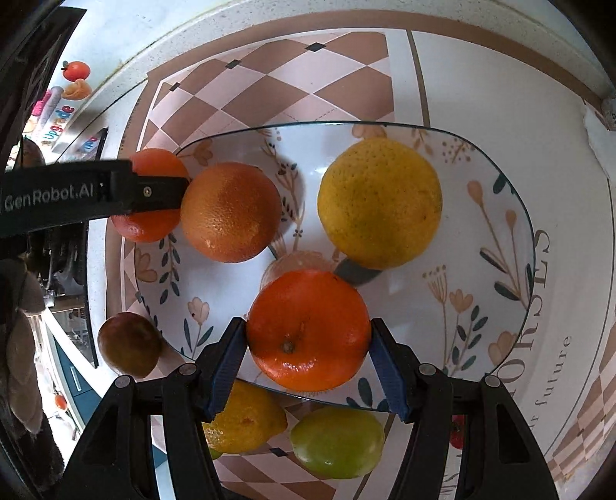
**Is the big yellow citrus seen at (379,202) or the lemon seen at (246,419) the nearer one?**
big yellow citrus

**Which one is deeper in the image, pixel (270,215) or the reddish-brown fruit seen at (129,344)?**
reddish-brown fruit seen at (129,344)

**camera to the green fruit seen at (337,442) distance pls
In millimeters, please.**
104

**Is pixel (250,439) nearer to the camera than pixel (309,406), or the other way round?**
pixel (250,439)

**How much distance separates the camera from pixel (385,160), in millimeters?**
80

